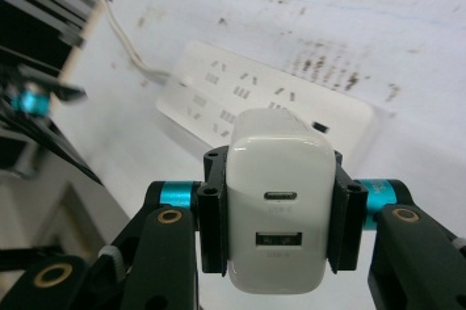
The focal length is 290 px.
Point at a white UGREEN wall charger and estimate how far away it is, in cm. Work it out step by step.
Pixel: (281, 162)
Opposite edges: (229, 201), (330, 201)
Span in pixels = 330 - 229 = 101 px
Actual span ≈ 2.9 cm
Depth = focal length × actual span / span in pixels = 290 × 2.9 / 101 = 8.3 cm
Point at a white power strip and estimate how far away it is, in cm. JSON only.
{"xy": [222, 83], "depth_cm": 27.1}
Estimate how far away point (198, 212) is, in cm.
7.8
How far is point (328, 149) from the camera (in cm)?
8.0
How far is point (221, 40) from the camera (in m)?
0.328
